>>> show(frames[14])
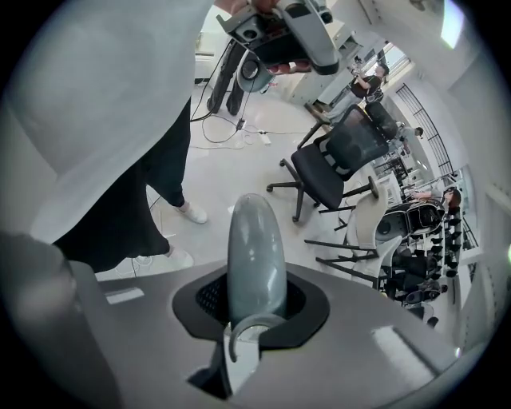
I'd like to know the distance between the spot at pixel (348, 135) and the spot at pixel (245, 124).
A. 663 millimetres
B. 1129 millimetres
B
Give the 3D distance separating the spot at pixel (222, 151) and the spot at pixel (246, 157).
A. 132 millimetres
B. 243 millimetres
B
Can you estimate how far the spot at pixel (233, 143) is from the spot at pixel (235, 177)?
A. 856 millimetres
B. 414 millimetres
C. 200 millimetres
B
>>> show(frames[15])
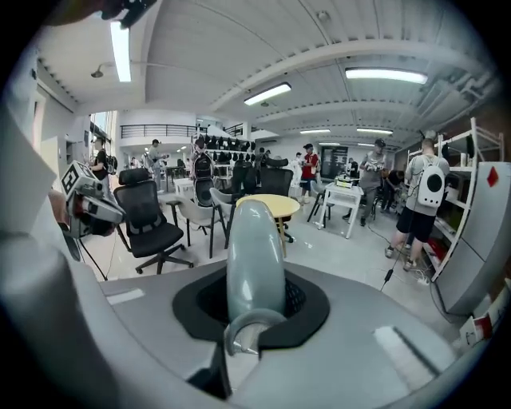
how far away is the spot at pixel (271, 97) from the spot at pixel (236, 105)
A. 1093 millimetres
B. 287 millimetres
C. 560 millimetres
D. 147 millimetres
A
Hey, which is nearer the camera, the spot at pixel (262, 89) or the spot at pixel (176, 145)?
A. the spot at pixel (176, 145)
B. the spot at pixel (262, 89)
B
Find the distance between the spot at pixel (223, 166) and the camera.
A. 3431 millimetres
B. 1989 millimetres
A
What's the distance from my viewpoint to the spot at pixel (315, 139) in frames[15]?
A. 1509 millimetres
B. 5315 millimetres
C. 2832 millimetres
B
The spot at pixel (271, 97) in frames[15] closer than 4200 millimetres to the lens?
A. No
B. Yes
B
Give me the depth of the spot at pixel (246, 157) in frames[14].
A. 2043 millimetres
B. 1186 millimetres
B
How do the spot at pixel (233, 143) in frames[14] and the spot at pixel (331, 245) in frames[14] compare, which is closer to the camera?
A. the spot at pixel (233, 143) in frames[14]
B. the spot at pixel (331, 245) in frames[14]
B
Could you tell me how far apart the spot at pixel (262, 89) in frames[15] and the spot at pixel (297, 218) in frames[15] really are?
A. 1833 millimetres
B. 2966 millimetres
B
